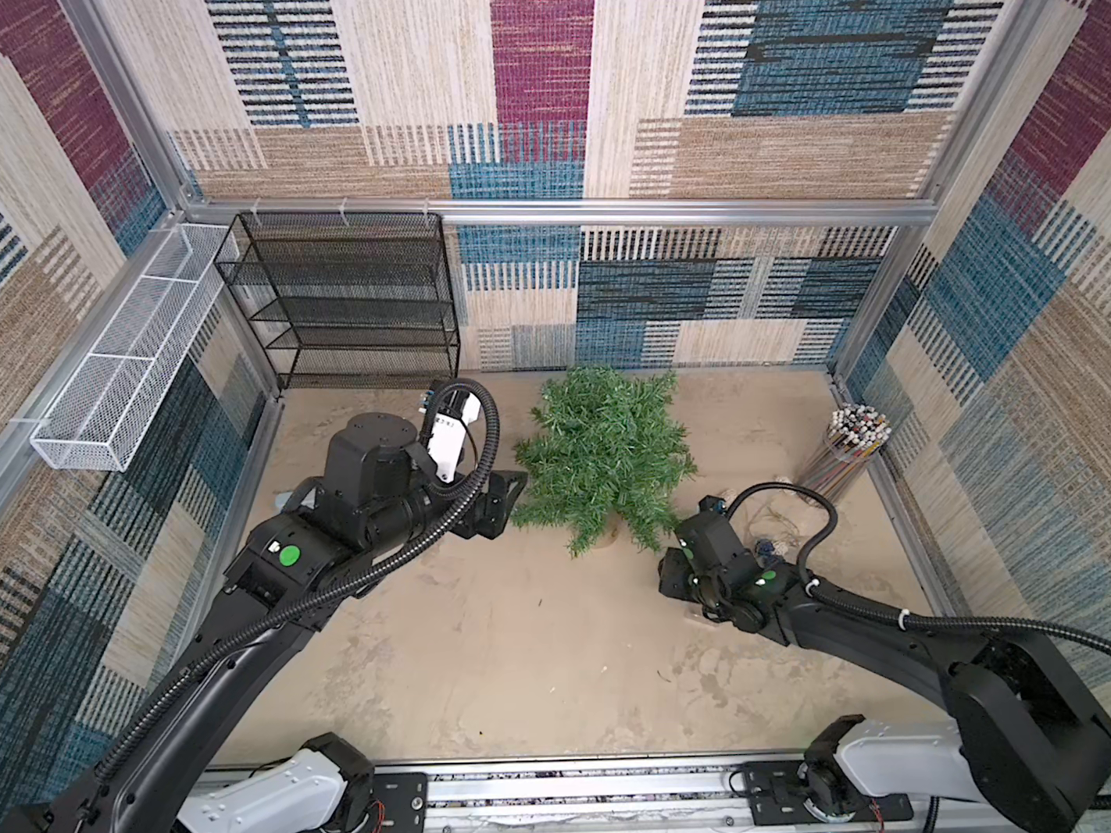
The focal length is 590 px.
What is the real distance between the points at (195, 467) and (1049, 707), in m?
1.12
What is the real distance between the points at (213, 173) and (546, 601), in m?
0.84
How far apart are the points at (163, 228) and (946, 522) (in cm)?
133.1
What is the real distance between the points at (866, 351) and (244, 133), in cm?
117.3
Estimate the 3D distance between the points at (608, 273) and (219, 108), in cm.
66.0
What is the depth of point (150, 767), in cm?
38.6
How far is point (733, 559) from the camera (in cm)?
69.1
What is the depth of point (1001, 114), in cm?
83.8
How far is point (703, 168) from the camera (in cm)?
93.8
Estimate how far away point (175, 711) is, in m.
0.40
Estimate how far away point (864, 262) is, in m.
1.08
